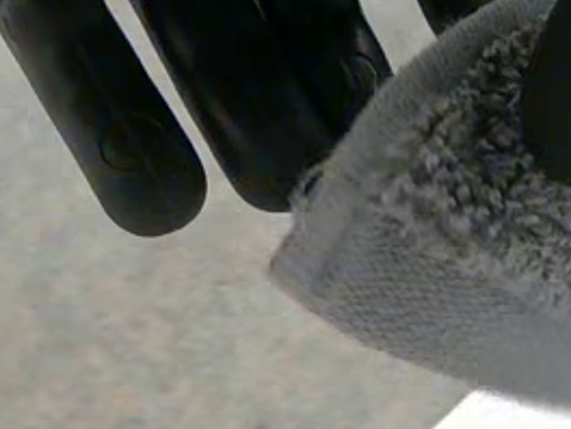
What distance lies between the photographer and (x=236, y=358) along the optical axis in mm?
687

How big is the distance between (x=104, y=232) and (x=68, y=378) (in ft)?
0.373

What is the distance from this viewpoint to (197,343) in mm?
682

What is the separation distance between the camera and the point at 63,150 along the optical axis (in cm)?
66.8

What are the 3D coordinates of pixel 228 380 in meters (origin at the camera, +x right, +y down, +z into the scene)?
(-0.044, 0.132, 0.685)

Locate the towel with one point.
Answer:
(550, 232)

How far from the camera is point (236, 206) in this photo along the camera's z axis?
68.9 centimetres

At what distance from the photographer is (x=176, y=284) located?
680 millimetres

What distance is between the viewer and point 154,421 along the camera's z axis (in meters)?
0.675

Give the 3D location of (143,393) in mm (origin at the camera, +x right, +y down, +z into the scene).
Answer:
(-109, 139, 674)

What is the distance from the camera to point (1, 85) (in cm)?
66.2

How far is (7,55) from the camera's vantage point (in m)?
0.663
